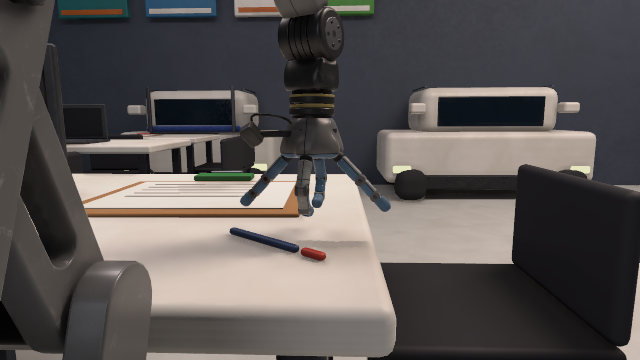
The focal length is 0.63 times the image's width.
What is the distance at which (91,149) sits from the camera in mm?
2460

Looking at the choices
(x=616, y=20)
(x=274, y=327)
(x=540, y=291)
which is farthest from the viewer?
(x=616, y=20)

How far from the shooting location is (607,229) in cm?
76.9

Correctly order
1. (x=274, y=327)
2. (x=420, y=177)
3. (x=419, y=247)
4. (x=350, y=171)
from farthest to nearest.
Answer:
1. (x=420, y=177)
2. (x=419, y=247)
3. (x=350, y=171)
4. (x=274, y=327)

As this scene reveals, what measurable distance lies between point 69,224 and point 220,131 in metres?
4.571

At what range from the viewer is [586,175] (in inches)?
171.41

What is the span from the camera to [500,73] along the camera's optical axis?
5.211 metres

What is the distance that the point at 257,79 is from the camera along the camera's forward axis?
5349 millimetres

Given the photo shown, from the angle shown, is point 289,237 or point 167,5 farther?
point 167,5

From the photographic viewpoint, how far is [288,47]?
0.507 meters

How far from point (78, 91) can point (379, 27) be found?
409.9 centimetres

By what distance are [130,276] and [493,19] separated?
18.974 feet

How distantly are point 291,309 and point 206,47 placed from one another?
5492mm

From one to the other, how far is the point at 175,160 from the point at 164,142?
1.074 feet

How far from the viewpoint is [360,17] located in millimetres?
5178

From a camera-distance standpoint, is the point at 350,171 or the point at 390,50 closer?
the point at 350,171

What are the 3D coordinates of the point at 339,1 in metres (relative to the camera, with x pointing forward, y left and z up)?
(5.073, -0.244, 2.233)

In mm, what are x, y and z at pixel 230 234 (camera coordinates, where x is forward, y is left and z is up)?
(569, 126, -77)

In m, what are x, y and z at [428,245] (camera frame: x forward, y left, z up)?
(2.883, -0.771, -0.466)

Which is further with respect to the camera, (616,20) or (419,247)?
(616,20)

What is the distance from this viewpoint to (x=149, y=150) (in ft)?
8.030

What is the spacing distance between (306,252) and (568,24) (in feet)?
19.488

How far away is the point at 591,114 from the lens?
5.242 m
